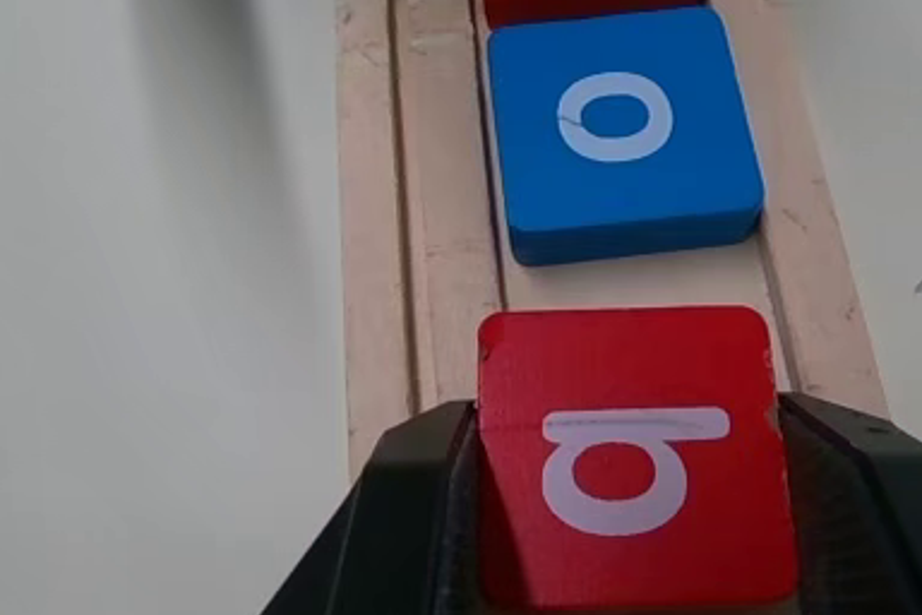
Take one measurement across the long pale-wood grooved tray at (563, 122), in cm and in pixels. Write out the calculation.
True span ~ 5.9 cm
Endpoints: (340, 146), (801, 98)
Span in the image = sqrt((801 - 340)**2 + (146 - 98)**2) = 463 px
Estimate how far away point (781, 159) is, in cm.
11.8
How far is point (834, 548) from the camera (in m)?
0.082
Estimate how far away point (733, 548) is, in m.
0.089
